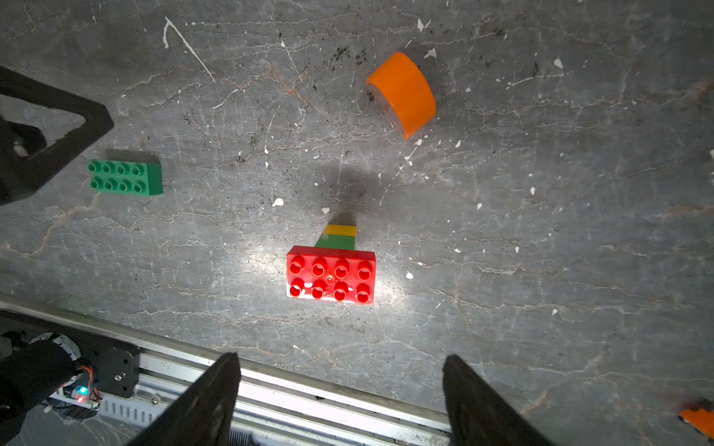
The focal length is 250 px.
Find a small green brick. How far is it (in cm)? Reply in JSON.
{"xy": [115, 177], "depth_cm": 25.9}
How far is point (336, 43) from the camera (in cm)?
23.5
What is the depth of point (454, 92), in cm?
23.5
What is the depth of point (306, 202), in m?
0.27
